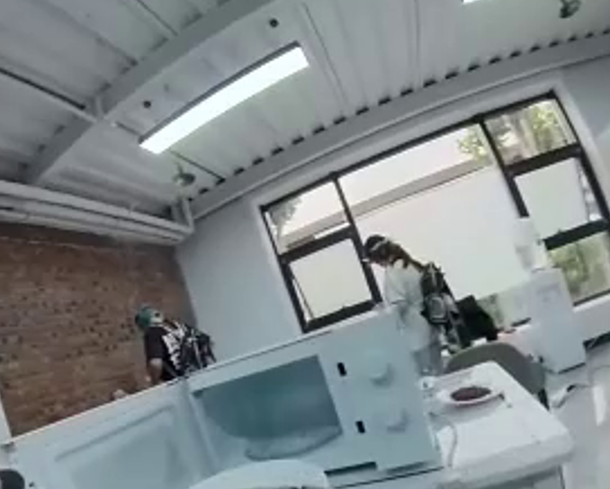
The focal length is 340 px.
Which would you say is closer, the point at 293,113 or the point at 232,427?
the point at 232,427

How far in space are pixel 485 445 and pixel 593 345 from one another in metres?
3.008

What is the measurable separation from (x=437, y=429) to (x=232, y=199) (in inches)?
129.85

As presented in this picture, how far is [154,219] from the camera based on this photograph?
2936 millimetres

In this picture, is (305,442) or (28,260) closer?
(305,442)

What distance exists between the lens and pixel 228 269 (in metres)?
3.502

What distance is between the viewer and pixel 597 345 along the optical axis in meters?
2.333

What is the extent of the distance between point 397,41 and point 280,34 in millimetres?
876

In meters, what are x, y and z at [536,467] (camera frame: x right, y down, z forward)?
(0.302, 0.265, 0.321)

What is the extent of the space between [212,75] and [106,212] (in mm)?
1308

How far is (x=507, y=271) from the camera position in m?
2.802

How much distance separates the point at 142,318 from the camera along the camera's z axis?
6.777 ft

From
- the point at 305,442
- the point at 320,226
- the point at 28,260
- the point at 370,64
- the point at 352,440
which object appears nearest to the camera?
the point at 352,440

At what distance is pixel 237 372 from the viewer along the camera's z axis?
52.5 cm

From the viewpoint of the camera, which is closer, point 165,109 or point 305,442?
point 305,442

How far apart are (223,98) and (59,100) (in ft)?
2.958

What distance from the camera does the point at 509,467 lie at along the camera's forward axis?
0.332 m

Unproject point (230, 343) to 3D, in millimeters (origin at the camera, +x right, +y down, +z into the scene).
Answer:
(-784, 1021, 3392)

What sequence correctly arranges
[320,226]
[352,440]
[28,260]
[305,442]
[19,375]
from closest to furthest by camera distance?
[352,440] < [305,442] < [19,375] < [28,260] < [320,226]

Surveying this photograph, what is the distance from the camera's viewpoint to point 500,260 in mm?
2834

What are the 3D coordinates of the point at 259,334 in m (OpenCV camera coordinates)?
(-0.456, 0.898, 3.312)

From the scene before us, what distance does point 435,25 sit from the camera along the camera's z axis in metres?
2.245

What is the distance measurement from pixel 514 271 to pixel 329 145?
2.002 metres
